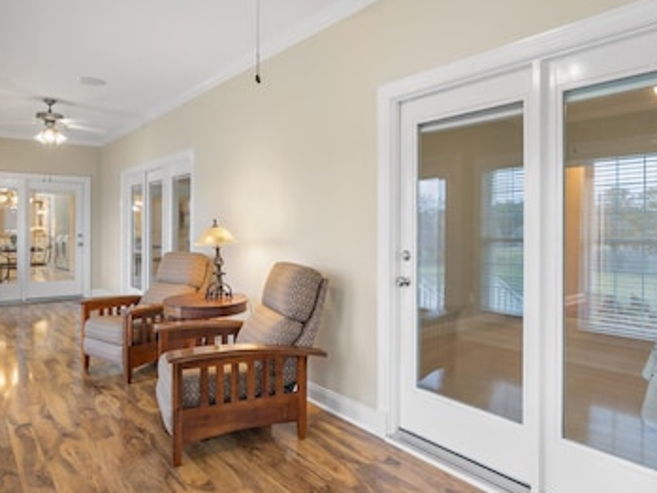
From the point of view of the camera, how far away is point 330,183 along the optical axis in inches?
129

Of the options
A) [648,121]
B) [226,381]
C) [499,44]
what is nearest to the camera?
[648,121]

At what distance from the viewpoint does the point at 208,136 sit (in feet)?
15.7

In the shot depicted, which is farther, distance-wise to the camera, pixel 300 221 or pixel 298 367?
pixel 300 221

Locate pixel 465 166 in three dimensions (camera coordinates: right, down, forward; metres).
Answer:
(0.70, -0.41, 2.59)

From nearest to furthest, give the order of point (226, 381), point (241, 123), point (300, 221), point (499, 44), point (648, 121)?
1. point (648, 121)
2. point (499, 44)
3. point (226, 381)
4. point (300, 221)
5. point (241, 123)

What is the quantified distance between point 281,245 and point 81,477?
1887 millimetres

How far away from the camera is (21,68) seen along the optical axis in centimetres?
448

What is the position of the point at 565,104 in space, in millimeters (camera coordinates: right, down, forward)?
(1000, -602, 2144)

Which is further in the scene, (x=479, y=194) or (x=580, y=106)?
(x=479, y=194)

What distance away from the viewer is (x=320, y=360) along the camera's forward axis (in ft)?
11.4

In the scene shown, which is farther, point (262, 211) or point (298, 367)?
point (262, 211)

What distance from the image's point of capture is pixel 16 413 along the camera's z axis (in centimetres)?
327

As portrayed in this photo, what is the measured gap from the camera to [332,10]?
10.4ft

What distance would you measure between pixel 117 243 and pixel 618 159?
6815 millimetres

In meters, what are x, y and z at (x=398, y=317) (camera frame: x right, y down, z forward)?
(0.39, 0.39, 2.91)

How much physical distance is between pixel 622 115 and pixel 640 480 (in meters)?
1.38

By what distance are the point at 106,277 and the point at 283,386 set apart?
581 centimetres

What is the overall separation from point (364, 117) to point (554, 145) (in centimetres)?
116

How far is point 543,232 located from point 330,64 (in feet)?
5.79

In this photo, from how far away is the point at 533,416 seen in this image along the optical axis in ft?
7.44

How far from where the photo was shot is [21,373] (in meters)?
4.12

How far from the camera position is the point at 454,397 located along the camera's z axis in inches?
106
